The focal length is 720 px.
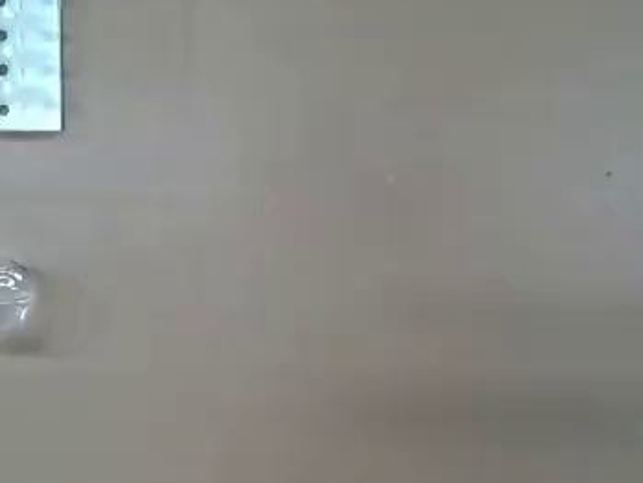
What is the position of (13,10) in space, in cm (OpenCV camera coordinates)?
(-25.6, -19.1, 60.5)

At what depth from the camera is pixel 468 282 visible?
629 millimetres

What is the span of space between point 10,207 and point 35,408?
0.589 feet

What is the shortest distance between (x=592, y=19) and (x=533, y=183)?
0.143 meters

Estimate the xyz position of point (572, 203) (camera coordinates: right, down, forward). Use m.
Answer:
(0.216, -0.031, 0.629)

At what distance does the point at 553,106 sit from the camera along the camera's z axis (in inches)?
24.67

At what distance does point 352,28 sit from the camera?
24.43 inches

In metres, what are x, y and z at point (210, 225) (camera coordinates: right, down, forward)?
(-0.096, -0.012, 0.621)

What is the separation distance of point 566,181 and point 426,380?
21.0 cm

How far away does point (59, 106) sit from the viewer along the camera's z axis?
24.03 inches

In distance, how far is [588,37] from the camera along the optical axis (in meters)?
0.626

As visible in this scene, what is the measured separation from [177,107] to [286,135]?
95 millimetres

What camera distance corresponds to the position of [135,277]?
620 mm

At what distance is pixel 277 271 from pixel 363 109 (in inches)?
6.16

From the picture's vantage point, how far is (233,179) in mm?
621

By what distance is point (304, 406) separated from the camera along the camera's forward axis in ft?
2.058

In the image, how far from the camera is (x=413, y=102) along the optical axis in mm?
623

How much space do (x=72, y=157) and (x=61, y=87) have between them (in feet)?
0.192
